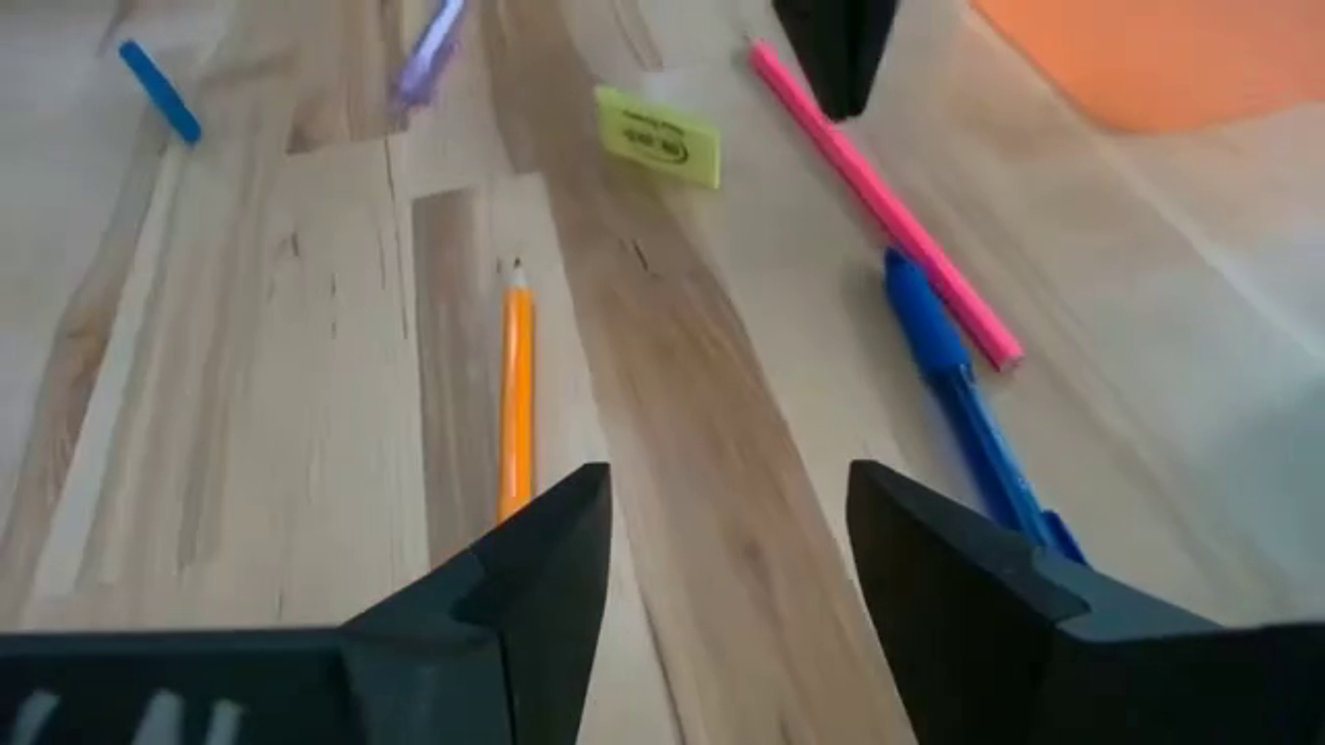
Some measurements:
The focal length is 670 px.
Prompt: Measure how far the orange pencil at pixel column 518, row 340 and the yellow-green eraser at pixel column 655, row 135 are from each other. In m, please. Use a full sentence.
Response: Taking depth into account, the orange pencil at pixel column 518, row 340 and the yellow-green eraser at pixel column 655, row 135 are 0.084 m apart.

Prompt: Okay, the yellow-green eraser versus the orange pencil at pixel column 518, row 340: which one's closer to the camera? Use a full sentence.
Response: Of the orange pencil at pixel column 518, row 340 and the yellow-green eraser, the one nearer the lens is the orange pencil.

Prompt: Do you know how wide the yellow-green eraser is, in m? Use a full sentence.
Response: The width across the yellow-green eraser works out to 0.020 m.

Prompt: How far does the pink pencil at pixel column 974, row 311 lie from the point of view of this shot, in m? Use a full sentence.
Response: Measured from the camera, the pink pencil at pixel column 974, row 311 is 0.179 m away.

